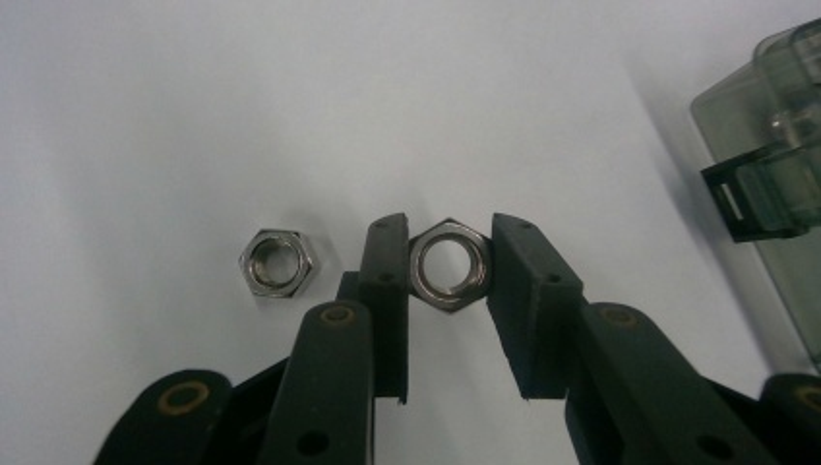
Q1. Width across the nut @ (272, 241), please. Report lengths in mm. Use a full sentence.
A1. The nut @ (272, 241) has a width of 22 mm.

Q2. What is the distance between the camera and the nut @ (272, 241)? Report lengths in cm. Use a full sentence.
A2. From the viewpoint of this photo, the nut @ (272, 241) is 13.0 cm away.

